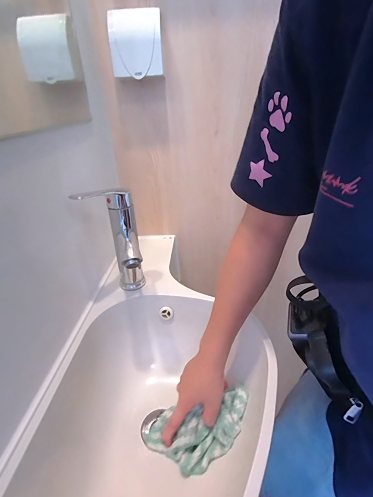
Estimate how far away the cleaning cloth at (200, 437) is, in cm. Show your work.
Endpoints: (165, 457), (243, 387)
Actual span ≈ 15.3 cm
Span in pixels = √((243 - 165)² + (457 - 387)²) = 105 px
Focal length ≈ 270 px
Depth = focal length × actual span / span in pixels = 270 × 15.3 / 105 = 39.3 cm
